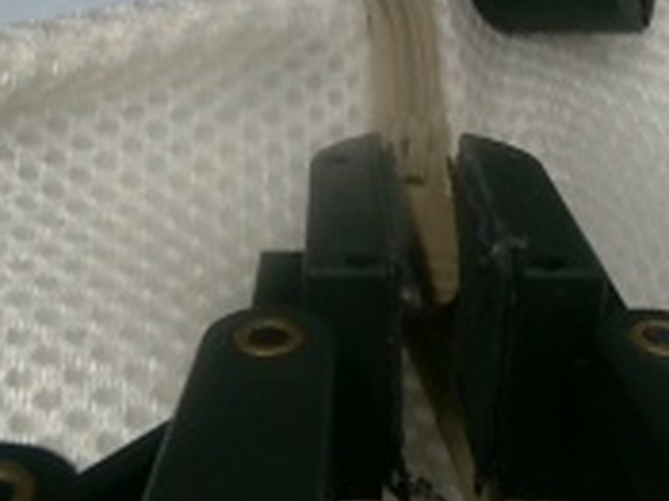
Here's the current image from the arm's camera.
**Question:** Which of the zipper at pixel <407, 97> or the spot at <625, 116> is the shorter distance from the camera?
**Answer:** the zipper at pixel <407, 97>

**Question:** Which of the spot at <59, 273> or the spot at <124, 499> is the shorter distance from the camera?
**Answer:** the spot at <124, 499>

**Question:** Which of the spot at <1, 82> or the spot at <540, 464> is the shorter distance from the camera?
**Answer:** the spot at <540, 464>

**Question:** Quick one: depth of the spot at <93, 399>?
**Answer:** 0.099 m

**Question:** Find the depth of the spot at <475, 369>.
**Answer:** 0.085 m

